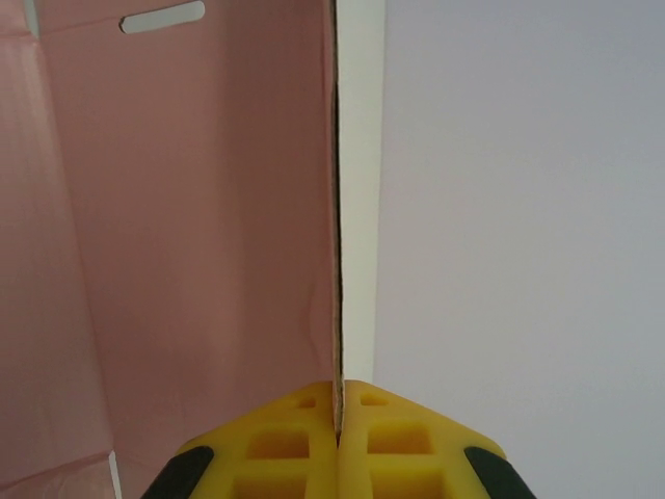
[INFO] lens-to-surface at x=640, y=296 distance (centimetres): 42.9
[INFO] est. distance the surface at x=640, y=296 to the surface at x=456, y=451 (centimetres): 48.0
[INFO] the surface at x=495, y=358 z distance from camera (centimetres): 49.2
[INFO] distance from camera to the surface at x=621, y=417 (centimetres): 43.5
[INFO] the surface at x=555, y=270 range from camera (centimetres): 46.5
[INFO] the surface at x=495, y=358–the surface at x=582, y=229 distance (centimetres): 18.1
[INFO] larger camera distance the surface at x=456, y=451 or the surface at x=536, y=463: surface at x=536, y=463
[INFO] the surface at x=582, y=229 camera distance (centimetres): 45.4
